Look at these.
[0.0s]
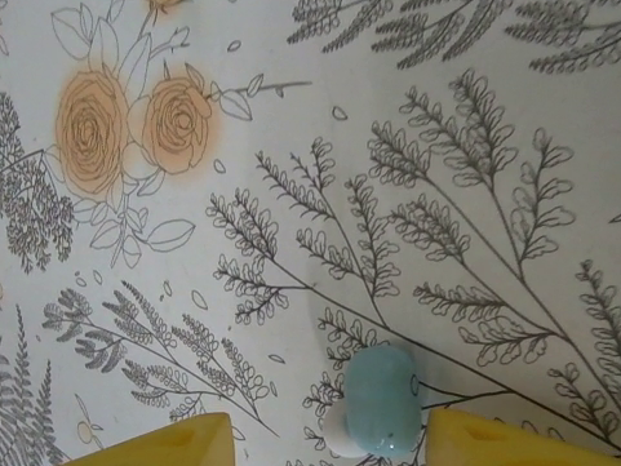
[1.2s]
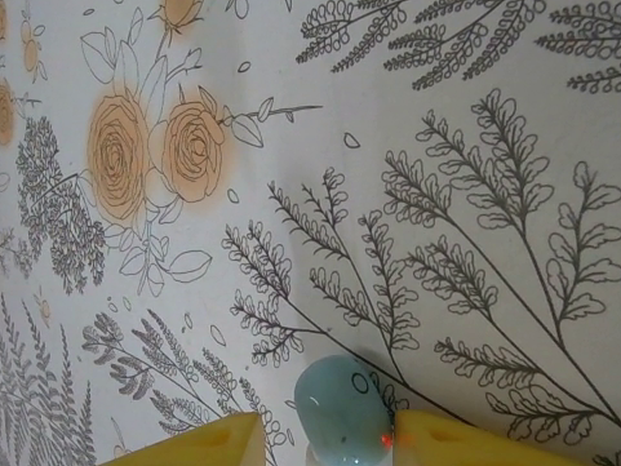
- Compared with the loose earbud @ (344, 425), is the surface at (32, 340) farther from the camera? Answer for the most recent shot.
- yes
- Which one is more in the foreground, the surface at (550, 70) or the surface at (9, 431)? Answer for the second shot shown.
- the surface at (550, 70)
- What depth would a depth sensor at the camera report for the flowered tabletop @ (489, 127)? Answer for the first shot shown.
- ~0.092 m
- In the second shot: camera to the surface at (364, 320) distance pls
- ~0.098 m
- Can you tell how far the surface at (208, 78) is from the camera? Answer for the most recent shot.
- ~0.125 m
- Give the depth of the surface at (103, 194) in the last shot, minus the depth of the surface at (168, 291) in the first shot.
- 0.022 m
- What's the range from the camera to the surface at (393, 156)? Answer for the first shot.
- ~0.103 m
